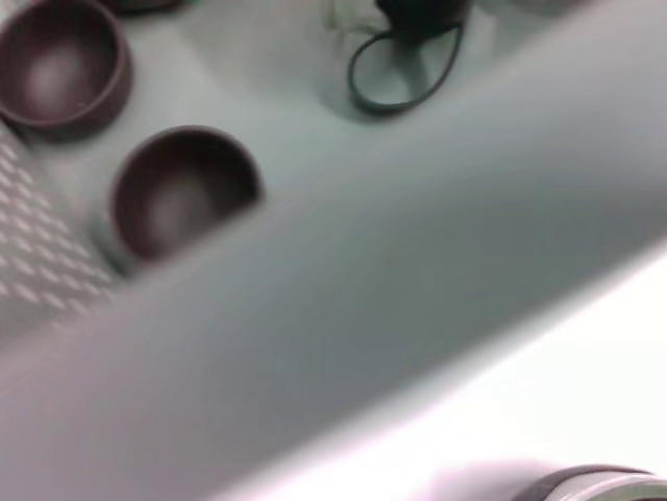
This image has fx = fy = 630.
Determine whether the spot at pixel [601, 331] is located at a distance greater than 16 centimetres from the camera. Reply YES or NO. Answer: YES
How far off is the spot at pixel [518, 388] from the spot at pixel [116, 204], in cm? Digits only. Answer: 14.3
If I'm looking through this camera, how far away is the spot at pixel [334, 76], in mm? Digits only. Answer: 234
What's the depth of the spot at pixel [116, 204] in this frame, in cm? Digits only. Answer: 20.8
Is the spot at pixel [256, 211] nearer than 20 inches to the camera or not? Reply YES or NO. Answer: YES
